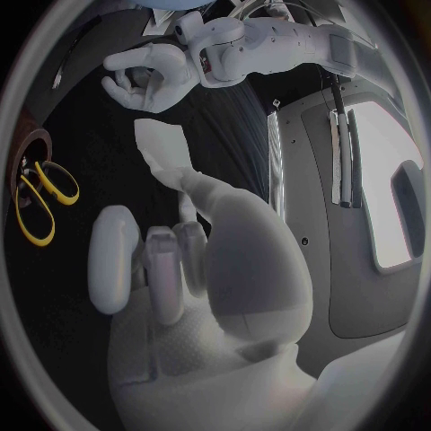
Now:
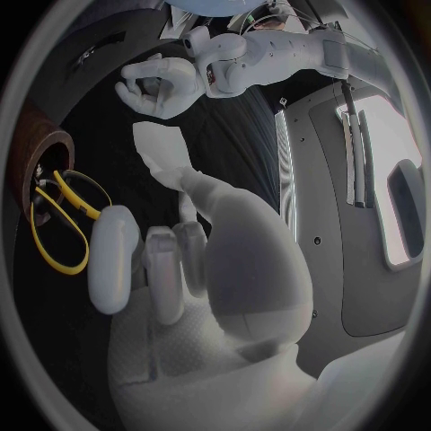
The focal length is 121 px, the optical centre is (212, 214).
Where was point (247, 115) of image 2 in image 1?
[238, 114]
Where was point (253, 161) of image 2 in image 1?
[242, 159]
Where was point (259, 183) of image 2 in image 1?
[247, 182]
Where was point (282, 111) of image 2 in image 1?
[275, 113]
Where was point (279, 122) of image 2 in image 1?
[272, 123]
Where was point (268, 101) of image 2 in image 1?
[260, 101]
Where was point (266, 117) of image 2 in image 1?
[258, 117]
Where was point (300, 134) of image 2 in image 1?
[291, 136]
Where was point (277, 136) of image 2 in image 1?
[268, 136]
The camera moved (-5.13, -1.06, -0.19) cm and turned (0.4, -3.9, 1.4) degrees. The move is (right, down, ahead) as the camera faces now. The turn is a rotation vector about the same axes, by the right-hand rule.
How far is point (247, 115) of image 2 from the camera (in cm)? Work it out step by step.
In image 1: (238, 114)
Lens distortion: too large to triangulate
Depth ≈ 123.7 cm
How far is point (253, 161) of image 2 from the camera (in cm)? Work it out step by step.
In image 1: (242, 159)
Lens distortion: too large to triangulate
Depth ≈ 118.6 cm
